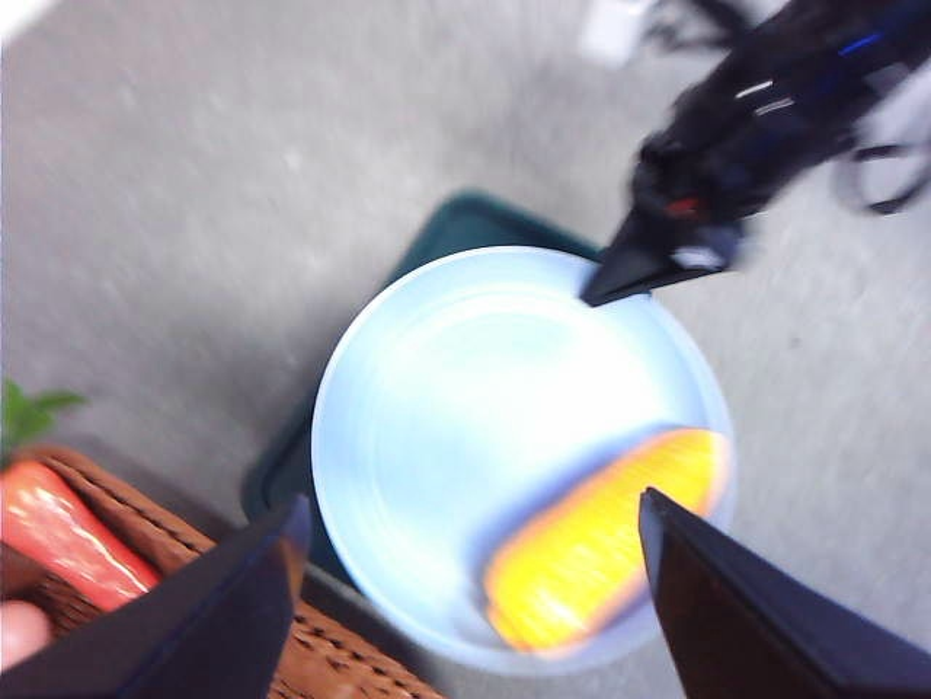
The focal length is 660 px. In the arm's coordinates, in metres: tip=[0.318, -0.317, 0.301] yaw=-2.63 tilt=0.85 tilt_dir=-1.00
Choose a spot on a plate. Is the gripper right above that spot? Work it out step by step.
Plate: pixel (480, 379)
Going straight down, the gripper lands at: (505, 615)
Gap right in the picture ≈ -0.010 m
Gap up in the picture ≈ 0.112 m
Picture right, in the arm's axes = (cos(yaw), sin(yaw)) = (cos(-2.63), sin(-2.63)) = (-0.872, -0.490)
Picture up, in the arm's axes = (-sin(yaw), cos(yaw)) = (0.490, -0.872)
Move = gap right × picture right + gap up × picture up = -0.010 × (-0.872, -0.490) + 0.112 × (0.490, -0.872) = (0.064, -0.093) m
Target = tip + move = (0.318, -0.317) + (0.064, -0.093) = (0.382, -0.410) m
Distance to move = √(0.064² + (-0.093)²) = 0.113 m
Lined up (within 0.02 m)? 0.113 ≥ 0.02, so no
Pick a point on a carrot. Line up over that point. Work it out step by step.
Carrot: pixel (58, 523)
Going straight down, the gripper lands at: (505, 615)
Gap right in the picture ≈ -0.220 m
Gap up in the picture ≈ 0.045 m
Picture right, in the arm's axes = (cos(yaw), sin(yaw)) = (cos(-2.63), sin(-2.63)) = (-0.872, -0.490)
Picture up, in the arm's axes = (-sin(yaw), cos(yaw)) = (0.490, -0.872)
Move = gap right × picture right + gap up × picture up = -0.220 × (-0.872, -0.490) + 0.045 × (0.490, -0.872) = (0.214, 0.069) m
Target = tip + move = (0.318, -0.317) + (0.214, 0.069) = (0.532, -0.248) m
Distance to move = √(0.214² + 0.069²) = 0.225 m
Lined up to begin with (within 0.02 m)? 0.225 ≥ 0.02, so no
